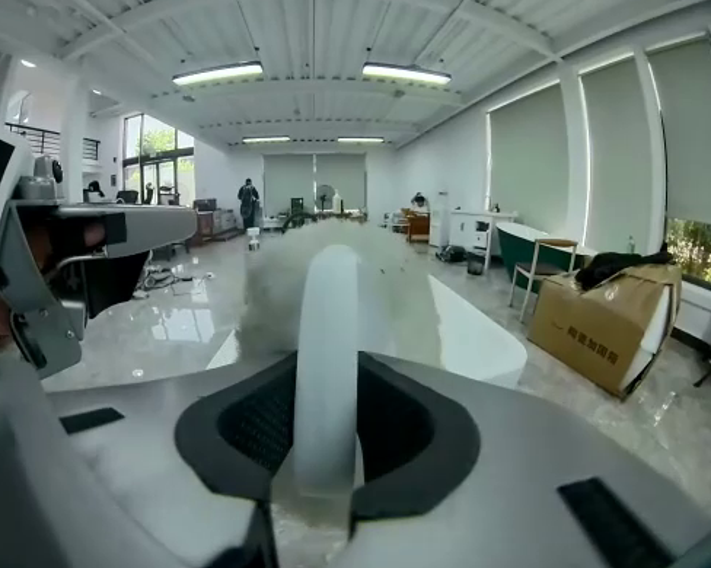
closest between the surface at <484, 275> and the surface at <423, 125> = surface at <484, 275>
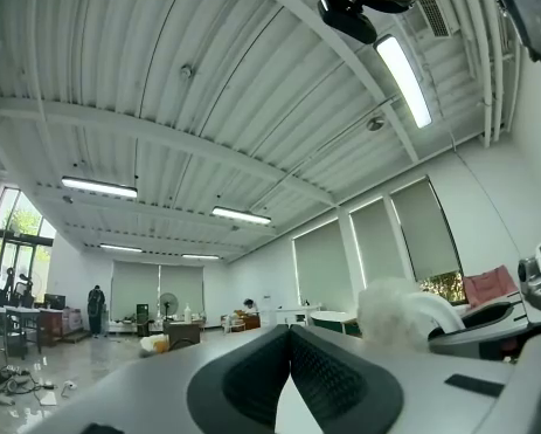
closest between the surface at <380, 159> and the surface at <179, 275> = surface at <380, 159>
